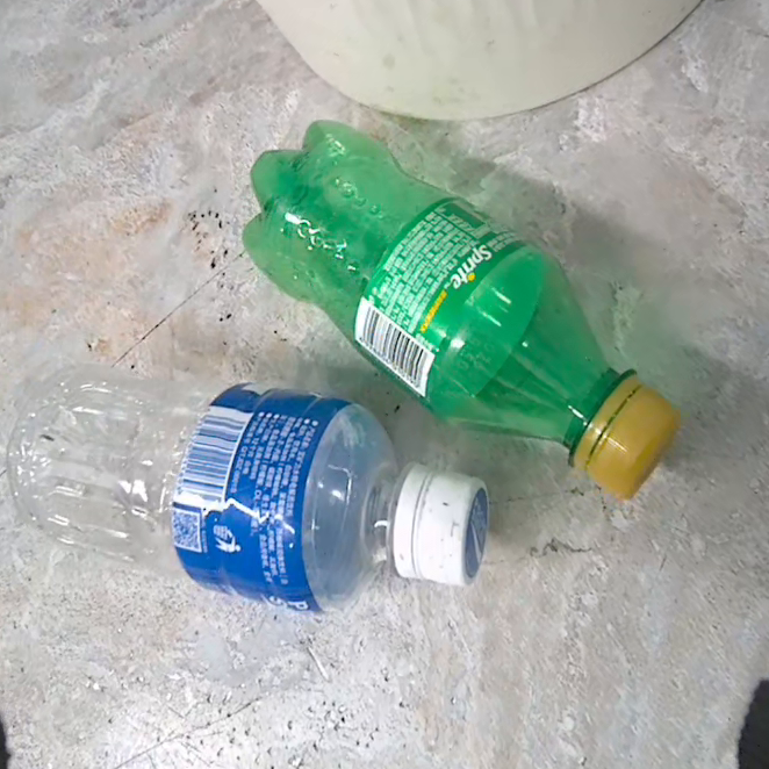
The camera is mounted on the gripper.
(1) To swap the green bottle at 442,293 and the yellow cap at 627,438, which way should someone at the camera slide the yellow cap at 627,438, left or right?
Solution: left
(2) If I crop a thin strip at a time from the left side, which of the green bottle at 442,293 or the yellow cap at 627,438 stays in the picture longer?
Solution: the yellow cap
